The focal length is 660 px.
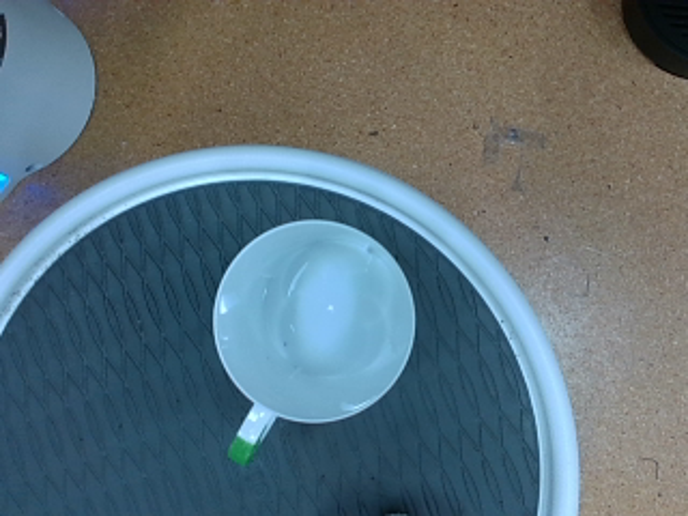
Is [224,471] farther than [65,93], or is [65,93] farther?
[65,93]

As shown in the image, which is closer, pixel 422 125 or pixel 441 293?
pixel 441 293

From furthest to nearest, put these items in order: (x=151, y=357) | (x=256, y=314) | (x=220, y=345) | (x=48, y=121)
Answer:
(x=48, y=121)
(x=151, y=357)
(x=256, y=314)
(x=220, y=345)

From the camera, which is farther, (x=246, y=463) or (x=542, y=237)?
(x=542, y=237)

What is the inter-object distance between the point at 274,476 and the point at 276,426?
0.02 meters

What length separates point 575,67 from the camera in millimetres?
495

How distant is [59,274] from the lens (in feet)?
1.06

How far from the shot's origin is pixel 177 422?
31.6 cm

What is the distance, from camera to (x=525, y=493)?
0.31 metres

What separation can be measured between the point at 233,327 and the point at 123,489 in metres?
0.12

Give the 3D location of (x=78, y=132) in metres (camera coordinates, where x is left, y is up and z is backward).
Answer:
(0.210, 0.095, -0.503)

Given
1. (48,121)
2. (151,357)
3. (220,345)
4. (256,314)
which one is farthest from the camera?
(48,121)

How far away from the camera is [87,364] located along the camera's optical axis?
1.052 feet

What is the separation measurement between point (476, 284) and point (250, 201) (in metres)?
0.12

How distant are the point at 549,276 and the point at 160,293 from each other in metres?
0.29

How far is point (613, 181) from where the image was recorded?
1.602ft

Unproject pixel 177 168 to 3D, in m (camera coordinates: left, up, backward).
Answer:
(0.084, 0.042, -0.314)

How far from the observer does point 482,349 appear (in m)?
0.31

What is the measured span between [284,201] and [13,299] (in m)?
0.14

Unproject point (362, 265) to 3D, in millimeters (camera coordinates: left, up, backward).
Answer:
(-3, -4, -296)

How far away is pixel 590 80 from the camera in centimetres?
49.4

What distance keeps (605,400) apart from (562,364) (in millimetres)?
39

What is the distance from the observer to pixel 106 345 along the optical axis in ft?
1.05
